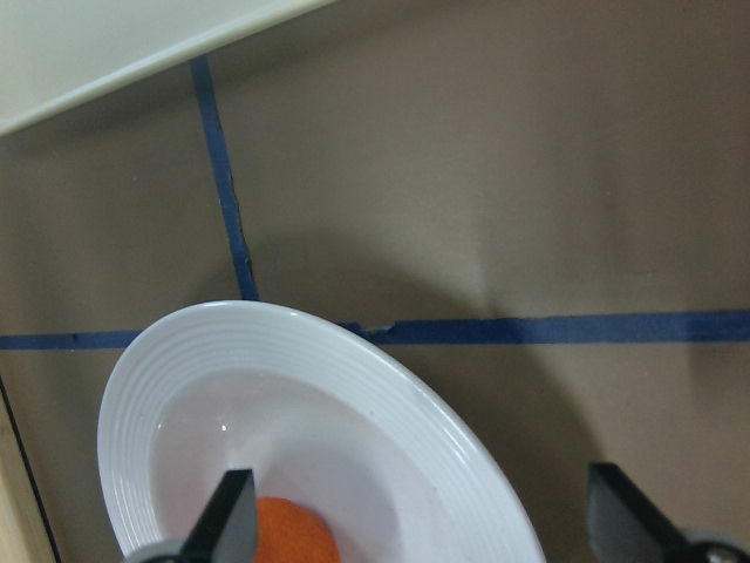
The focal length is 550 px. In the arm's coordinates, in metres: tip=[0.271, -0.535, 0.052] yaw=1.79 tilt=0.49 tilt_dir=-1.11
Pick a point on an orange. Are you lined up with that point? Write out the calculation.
Orange: pixel (293, 534)
Where the gripper would land: (443, 444)
Error right in the image ≈ -0.069 m
Error up in the image ≈ -0.060 m
Image right, in the arm's axes = (cos(yaw), sin(yaw)) = (cos(1.79), sin(1.79)) = (-0.217, 0.976)
Image up, in the arm's axes = (-sin(yaw), cos(yaw)) = (-0.976, -0.217)
Move = error right * image right + error up * image up = -0.069 * (-0.217, 0.976) + (-0.060) * (-0.976, -0.217) = (0.074, -0.054) m
Target = tip + move = (0.271, -0.535) + (0.074, -0.054) = (0.345, -0.589) m
Length of the move = sqrt(0.074^2 + (-0.054)^2) = 0.092 m
Lined up (within 0.02 m)? 0.092 >= 0.02, so no
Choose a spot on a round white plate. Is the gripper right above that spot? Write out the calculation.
Round white plate: pixel (264, 387)
Where the gripper would land: (443, 444)
Error right in the image ≈ -0.083 m
Error up in the image ≈ 0.001 m
Image right, in the arm's axes = (cos(yaw), sin(yaw)) = (cos(1.79), sin(1.79)) = (-0.217, 0.976)
Image up, in the arm's axes = (-sin(yaw), cos(yaw)) = (-0.976, -0.217)
Move = error right * image right + error up * image up = -0.083 * (-0.217, 0.976) + 0.001 * (-0.976, -0.217) = (0.017, -0.081) m
Target = tip + move = (0.271, -0.535) + (0.017, -0.081) = (0.288, -0.616) m
Length of the move = sqrt(0.017^2 + (-0.081)^2) = 0.083 m
Lined up (within 0.02 m)? 0.083 >= 0.02, so no
